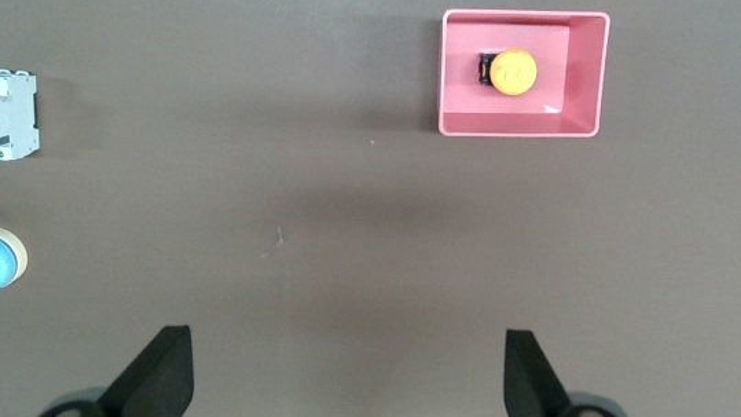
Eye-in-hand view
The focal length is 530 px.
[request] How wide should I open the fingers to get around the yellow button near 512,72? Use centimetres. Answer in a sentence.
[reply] The yellow button near 512,72 is roughly 4.0 cm across.
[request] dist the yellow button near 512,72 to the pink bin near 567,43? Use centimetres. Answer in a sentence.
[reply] The 3D distance between the yellow button near 512,72 and the pink bin near 567,43 comes to 11.6 cm.
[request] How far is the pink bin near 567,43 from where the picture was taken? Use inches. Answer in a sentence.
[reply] The pink bin near 567,43 is at a depth of 20.8 in.
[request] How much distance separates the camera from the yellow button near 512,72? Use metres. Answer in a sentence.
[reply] The depth of the yellow button near 512,72 is 0.448 m.
